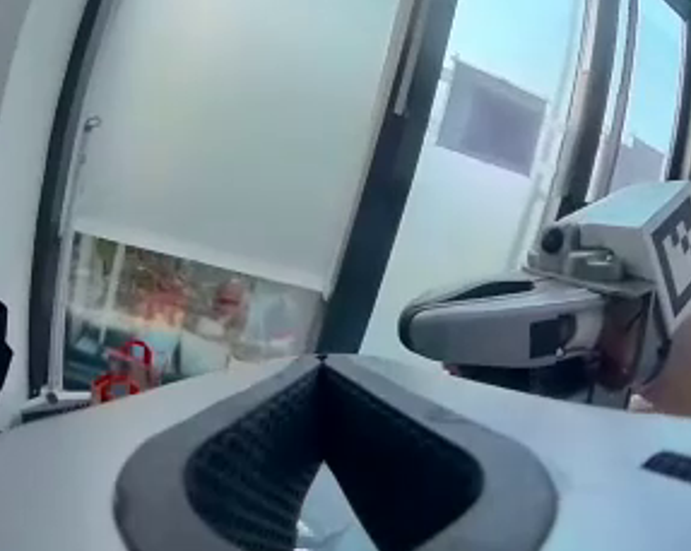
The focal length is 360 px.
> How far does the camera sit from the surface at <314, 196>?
113.6 centimeters
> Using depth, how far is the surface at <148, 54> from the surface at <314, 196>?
68.5 centimeters
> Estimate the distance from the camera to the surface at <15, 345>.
88.2 centimeters
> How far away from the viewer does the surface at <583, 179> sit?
131.6 centimeters
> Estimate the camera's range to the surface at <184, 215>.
105.5 centimeters
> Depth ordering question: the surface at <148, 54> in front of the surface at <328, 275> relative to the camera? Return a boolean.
true
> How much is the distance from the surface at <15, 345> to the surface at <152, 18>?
108.6 centimeters
